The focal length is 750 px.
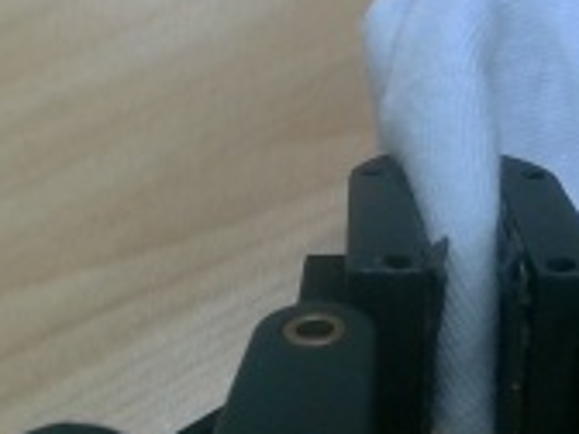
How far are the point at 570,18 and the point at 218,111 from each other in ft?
0.266

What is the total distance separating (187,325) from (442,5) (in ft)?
0.261

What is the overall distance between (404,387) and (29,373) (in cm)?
9.2

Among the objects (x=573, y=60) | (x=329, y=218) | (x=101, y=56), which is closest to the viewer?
(x=573, y=60)

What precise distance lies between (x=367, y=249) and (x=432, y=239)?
0.012 meters

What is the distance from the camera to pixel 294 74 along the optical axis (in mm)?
177

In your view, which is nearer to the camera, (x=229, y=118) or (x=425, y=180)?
(x=425, y=180)

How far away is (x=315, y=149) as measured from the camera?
0.167 meters

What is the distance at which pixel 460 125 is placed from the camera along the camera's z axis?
3.85 inches

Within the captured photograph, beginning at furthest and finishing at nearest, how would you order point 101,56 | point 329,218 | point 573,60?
point 101,56 → point 329,218 → point 573,60

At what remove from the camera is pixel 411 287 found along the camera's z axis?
0.081 meters

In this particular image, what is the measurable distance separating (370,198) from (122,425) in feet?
0.243

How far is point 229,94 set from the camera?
0.176 metres

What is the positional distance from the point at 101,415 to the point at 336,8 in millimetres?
107

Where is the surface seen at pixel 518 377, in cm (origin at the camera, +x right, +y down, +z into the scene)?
(2.6, 1.8, 8.3)

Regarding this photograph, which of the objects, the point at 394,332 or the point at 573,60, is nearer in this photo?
the point at 394,332

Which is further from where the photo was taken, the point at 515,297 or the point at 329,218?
the point at 329,218

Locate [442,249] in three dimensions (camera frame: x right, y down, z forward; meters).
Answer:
(0.019, 0.004, 0.092)

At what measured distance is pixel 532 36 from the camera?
0.119 metres

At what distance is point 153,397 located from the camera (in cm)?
14.5

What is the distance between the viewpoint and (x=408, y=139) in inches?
3.98

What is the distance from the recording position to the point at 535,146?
11.4 cm

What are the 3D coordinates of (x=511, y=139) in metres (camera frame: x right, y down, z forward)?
(0.035, -0.012, 0.113)
